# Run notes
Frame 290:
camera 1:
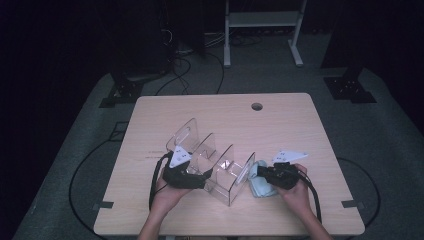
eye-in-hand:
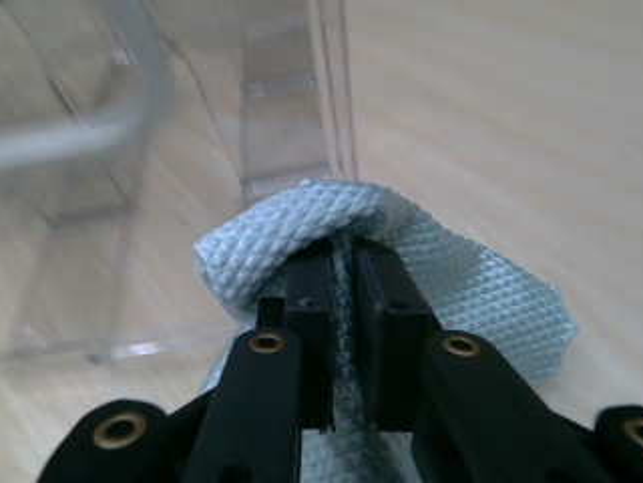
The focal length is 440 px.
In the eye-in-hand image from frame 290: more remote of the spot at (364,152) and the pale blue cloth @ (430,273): the spot at (364,152)
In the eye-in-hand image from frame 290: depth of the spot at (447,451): 0.064 m
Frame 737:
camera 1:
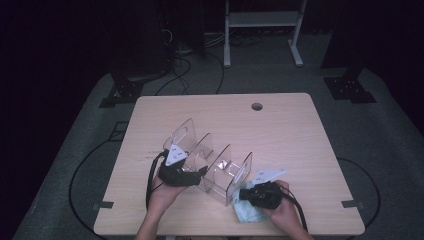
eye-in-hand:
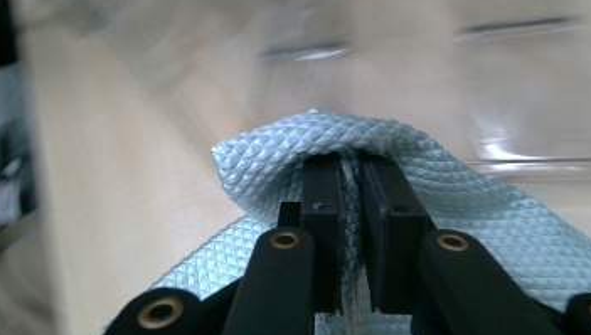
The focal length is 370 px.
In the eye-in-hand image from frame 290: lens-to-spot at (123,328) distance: 0.172 m
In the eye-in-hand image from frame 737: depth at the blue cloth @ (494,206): 0.100 m
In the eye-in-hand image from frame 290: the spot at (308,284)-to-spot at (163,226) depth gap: 0.123 m
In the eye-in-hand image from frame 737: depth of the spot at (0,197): 1.059 m
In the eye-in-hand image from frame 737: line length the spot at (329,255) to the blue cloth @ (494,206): 0.056 m
